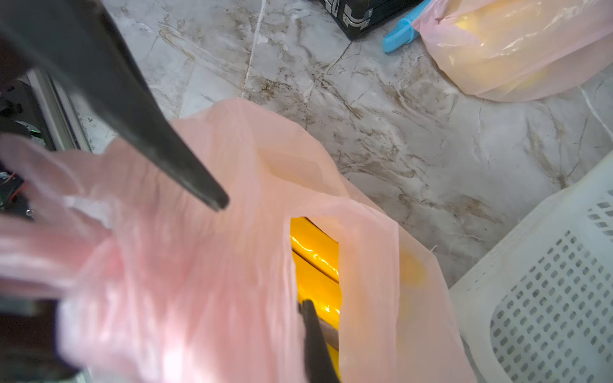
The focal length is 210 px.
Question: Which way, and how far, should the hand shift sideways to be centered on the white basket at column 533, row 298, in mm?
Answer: Right: 258 millimetres.

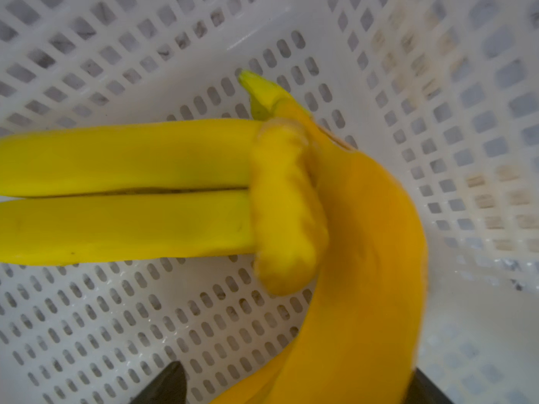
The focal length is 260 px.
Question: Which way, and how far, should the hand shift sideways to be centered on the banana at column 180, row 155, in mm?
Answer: Left: 46 millimetres.

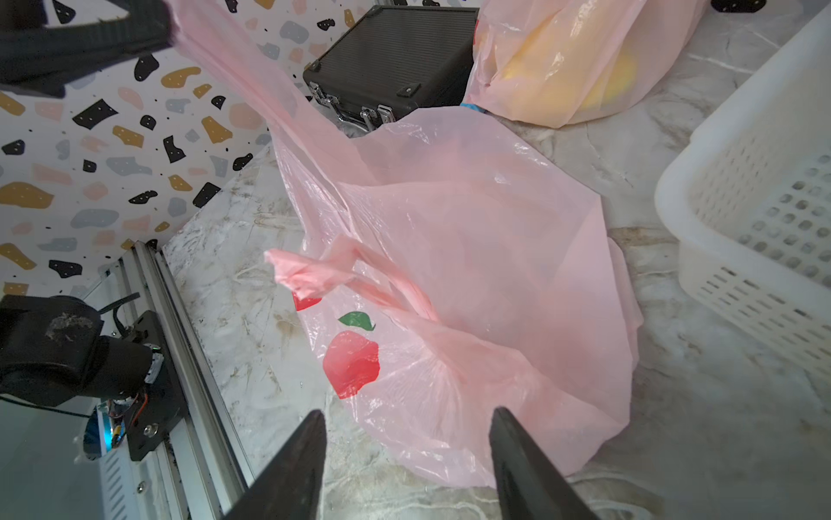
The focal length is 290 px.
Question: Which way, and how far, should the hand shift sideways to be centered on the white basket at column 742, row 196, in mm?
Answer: Right: 250 millimetres.

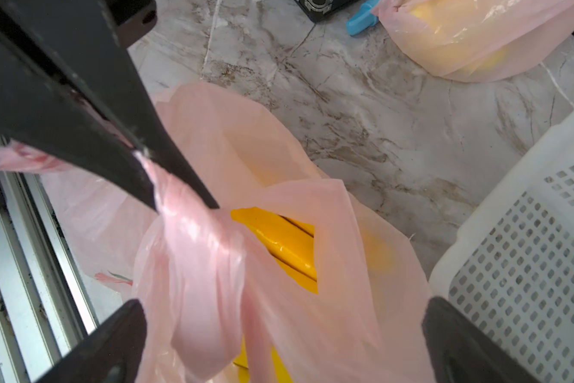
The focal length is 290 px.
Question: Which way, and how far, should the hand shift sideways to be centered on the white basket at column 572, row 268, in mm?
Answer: Right: 305 millimetres.

